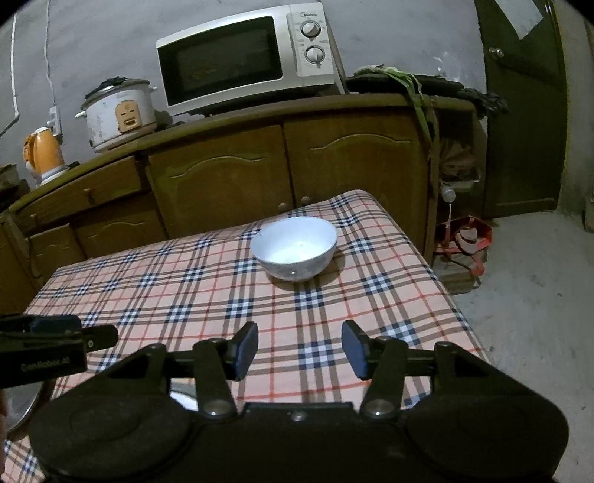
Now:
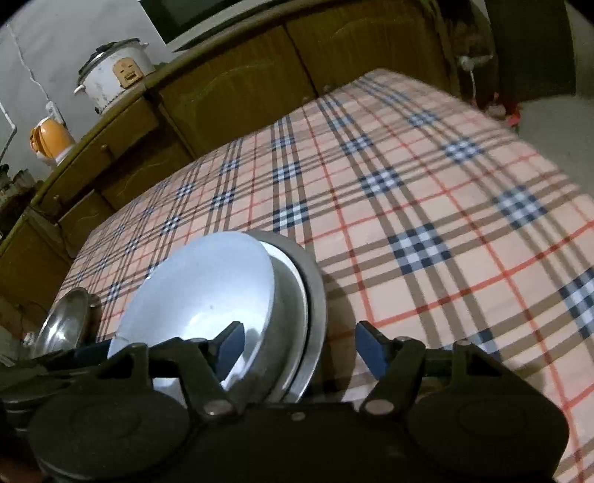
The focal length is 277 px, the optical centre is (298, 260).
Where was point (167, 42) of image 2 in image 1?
[170, 104]
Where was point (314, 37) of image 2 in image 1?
[308, 144]
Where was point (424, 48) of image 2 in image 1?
[412, 173]
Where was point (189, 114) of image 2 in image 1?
[172, 188]
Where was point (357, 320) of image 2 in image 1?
hidden
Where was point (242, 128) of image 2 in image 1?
[218, 217]
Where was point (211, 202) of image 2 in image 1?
[169, 311]
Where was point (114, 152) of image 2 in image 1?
[95, 199]
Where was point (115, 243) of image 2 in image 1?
[77, 303]
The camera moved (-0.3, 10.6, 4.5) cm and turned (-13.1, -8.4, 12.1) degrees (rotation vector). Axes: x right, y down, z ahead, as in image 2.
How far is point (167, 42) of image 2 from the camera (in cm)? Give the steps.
In image 1: (170, 104)
Lens distortion: too large to triangulate
Depth ≈ 51.7 cm
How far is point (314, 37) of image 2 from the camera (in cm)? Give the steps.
In image 1: (308, 144)
Lens distortion: too large to triangulate
Depth ≈ 49.7 cm
